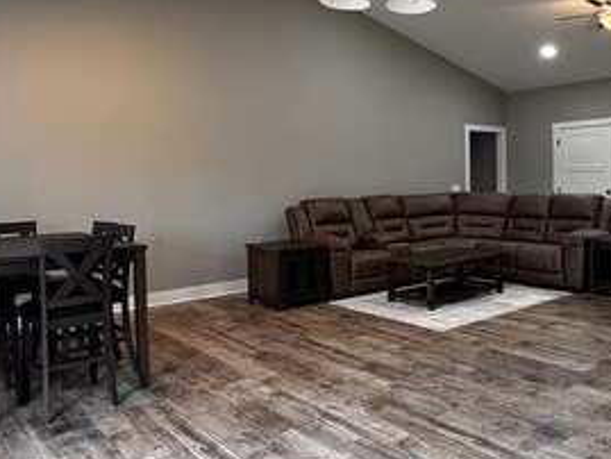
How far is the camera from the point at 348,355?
430 centimetres

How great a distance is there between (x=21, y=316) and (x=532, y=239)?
5.25 m

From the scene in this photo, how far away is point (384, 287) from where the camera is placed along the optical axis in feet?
21.6

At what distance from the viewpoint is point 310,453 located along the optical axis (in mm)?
2844

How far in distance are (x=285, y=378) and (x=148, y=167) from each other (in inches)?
118

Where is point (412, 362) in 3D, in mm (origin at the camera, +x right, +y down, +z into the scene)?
(735, 875, 4043)

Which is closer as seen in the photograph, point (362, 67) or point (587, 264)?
point (587, 264)

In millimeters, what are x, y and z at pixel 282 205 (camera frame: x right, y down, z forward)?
(-210, -284, 6859)

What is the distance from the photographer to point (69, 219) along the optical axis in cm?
567

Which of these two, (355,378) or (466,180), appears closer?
(355,378)

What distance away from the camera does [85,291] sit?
11.9 feet

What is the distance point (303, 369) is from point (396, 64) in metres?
4.92

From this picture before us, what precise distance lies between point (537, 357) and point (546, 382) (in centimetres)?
48

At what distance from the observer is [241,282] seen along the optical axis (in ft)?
22.1

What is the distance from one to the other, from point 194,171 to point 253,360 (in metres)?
2.59

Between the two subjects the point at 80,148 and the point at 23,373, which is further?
the point at 80,148

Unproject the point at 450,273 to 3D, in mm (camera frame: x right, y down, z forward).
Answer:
(1669, 486, 6724)

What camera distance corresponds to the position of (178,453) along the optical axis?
9.72 feet

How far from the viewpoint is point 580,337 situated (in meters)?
4.39

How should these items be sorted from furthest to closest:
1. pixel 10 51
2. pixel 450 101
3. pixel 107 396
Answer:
pixel 450 101
pixel 10 51
pixel 107 396

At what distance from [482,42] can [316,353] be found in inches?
198

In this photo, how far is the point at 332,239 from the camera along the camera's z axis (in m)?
6.37

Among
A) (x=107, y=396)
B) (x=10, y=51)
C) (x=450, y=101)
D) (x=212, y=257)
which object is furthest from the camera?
(x=450, y=101)
